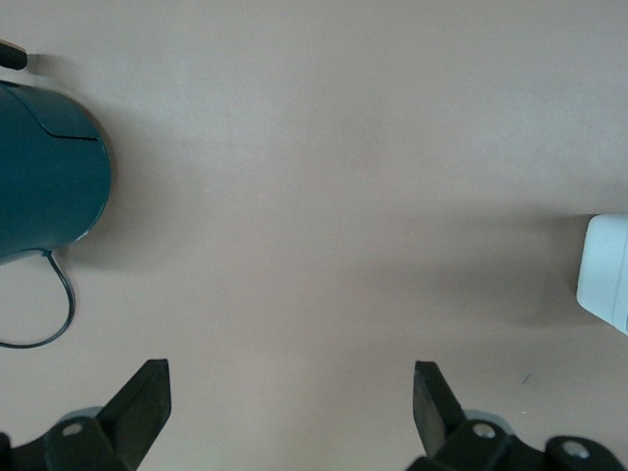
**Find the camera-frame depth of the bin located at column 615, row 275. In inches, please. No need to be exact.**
21 inches

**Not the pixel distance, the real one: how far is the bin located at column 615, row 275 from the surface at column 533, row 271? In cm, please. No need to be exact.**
11 centimetres

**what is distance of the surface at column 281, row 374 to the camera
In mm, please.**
646 millimetres

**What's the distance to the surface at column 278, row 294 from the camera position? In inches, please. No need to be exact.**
25 inches

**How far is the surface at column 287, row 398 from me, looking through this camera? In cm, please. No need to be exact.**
65 centimetres

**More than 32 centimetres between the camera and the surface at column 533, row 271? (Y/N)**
Y

